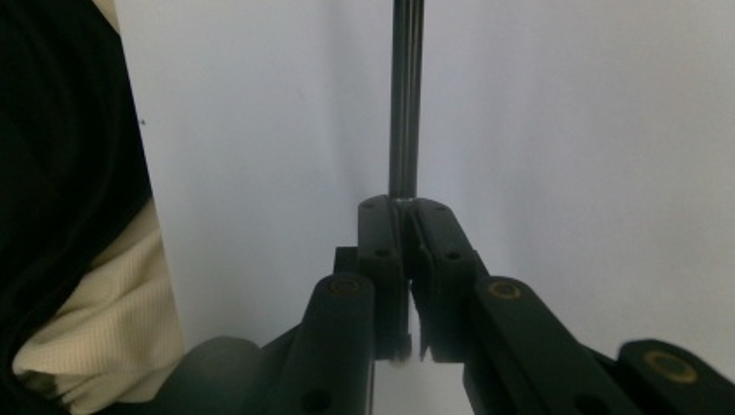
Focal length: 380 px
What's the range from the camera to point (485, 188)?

17.3 centimetres

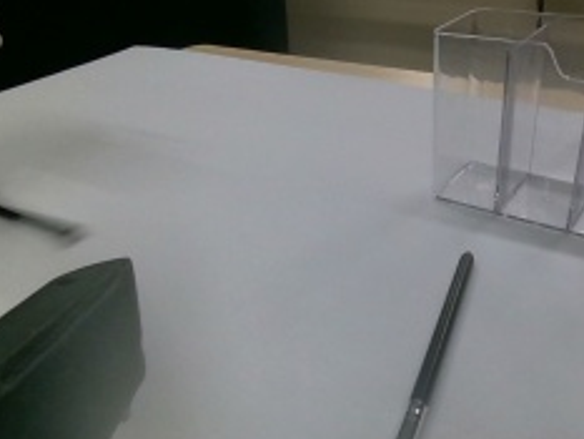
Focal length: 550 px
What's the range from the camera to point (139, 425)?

21.9 centimetres

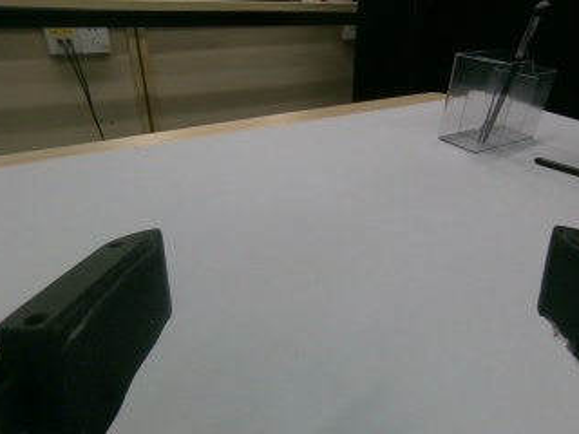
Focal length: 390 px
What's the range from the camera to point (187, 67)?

151.4 centimetres

